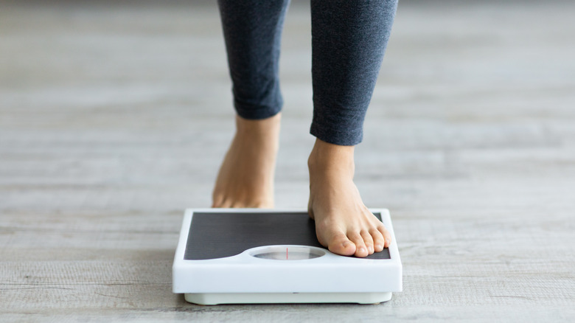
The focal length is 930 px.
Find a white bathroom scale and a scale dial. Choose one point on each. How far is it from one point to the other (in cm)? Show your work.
White bathroom scale: pixel (274, 262), depth ≈ 108.4 cm
Scale dial: pixel (288, 253), depth ≈ 114.9 cm
Offset in the image plane ≈ 1.7 cm
Depth offset = 114.9 − 108.4 = 6.5 cm
Straight-line distance = √(offset in the image plane² + depth offset²) = √(1.7² + 6.5²) = 6.7 cm
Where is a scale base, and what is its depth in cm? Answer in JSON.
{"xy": [286, 298], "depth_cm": 110.5}
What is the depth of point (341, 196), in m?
1.166
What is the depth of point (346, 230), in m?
1.141
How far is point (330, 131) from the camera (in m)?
1.148
